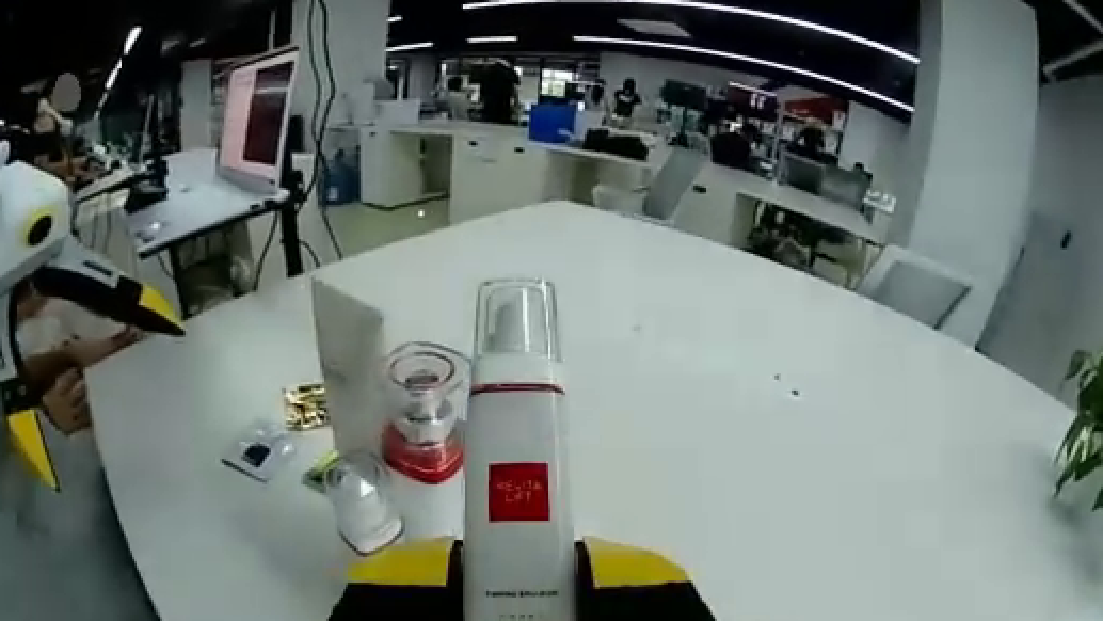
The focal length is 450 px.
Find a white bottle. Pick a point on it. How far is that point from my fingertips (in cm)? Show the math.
Where the fingertips would meet: pixel (562, 526), depth ≈ 12.8 cm
White bottle: pixel (517, 481), depth ≈ 11.2 cm
Forward = object depth − fingertip depth = 11.2 − 12.8 = -1.6 cm
Right of the fingertips ≈ -1.3 cm
Down from the fingertips ≈ -2.0 cm
Straight-line distance = √(forward² + right² + down²) = √((-1.6)² + (-1.3)² + (-2.0)²) = 2.9 cm
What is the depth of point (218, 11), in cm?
45.2
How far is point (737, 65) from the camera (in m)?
4.233
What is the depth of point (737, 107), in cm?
402.9
